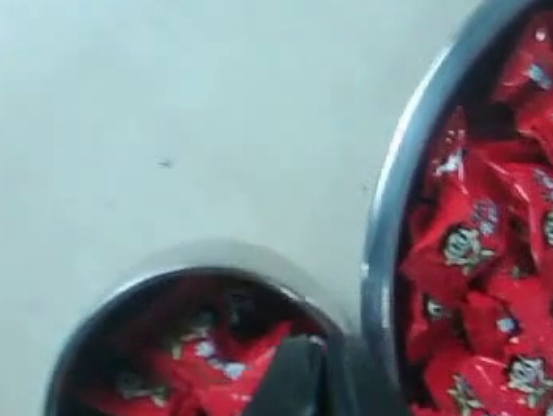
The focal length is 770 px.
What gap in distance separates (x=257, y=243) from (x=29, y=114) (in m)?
0.08

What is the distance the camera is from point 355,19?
0.25 metres

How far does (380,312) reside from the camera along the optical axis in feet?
0.68

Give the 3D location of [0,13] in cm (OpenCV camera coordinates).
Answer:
(-8.4, -6.0, 24.5)

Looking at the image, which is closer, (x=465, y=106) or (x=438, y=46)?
(x=465, y=106)

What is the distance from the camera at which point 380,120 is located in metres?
0.25

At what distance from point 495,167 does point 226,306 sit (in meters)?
0.09

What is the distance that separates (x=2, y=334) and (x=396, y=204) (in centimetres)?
12.6

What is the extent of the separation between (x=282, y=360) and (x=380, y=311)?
0.10 metres

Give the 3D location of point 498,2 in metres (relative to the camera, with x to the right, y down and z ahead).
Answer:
(0.062, -0.058, 0.214)

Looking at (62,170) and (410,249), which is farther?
(62,170)

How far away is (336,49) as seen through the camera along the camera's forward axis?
0.25 metres

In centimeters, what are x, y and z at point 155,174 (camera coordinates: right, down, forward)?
(-3.8, -1.1, 24.6)

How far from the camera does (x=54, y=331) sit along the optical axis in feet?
0.80

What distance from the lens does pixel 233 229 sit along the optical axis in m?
0.25

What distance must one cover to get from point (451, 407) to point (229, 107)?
113 millimetres

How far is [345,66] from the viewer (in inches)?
9.76

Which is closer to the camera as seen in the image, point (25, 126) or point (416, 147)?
point (416, 147)

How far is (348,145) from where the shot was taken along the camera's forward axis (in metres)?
0.25

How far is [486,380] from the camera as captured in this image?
0.748ft

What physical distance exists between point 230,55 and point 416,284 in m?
0.09
